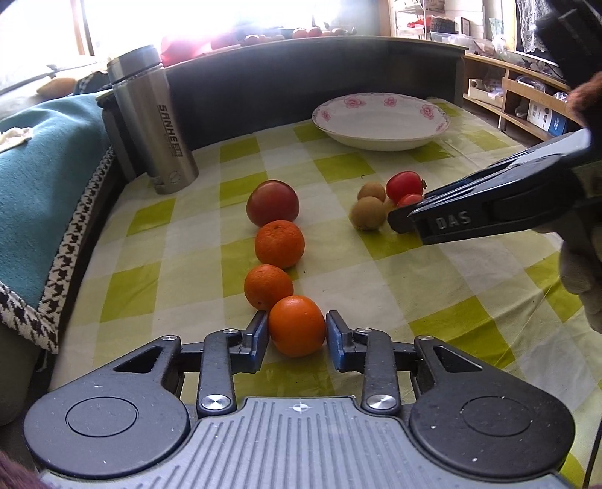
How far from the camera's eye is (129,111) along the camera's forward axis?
242 millimetres

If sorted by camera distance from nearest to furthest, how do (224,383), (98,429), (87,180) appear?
(98,429) < (224,383) < (87,180)

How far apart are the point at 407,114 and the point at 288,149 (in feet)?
0.624

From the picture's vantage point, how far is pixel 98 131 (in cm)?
30.8

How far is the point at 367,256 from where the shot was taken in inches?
8.17

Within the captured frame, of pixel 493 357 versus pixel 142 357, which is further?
pixel 493 357

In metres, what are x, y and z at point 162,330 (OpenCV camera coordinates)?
(-0.098, 0.054, 0.178)

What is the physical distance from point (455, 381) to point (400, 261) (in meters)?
0.144

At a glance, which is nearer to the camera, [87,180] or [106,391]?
[106,391]

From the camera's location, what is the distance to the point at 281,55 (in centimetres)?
33.1

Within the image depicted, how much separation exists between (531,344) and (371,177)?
0.220 metres

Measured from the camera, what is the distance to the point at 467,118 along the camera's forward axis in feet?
1.189

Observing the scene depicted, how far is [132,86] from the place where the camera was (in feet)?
0.728

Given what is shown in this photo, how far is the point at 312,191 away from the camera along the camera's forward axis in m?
0.277

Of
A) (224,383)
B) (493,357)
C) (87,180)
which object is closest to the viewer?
(224,383)

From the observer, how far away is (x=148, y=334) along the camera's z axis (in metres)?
0.176

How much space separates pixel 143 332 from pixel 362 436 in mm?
181

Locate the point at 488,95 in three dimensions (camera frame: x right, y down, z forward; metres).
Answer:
(0.996, -0.838, 1.057)

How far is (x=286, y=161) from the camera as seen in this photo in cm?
33.0

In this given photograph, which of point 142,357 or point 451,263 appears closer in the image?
point 142,357

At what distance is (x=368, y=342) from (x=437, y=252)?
0.436 feet

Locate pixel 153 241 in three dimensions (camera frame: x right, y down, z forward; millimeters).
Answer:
(-145, -13, 253)
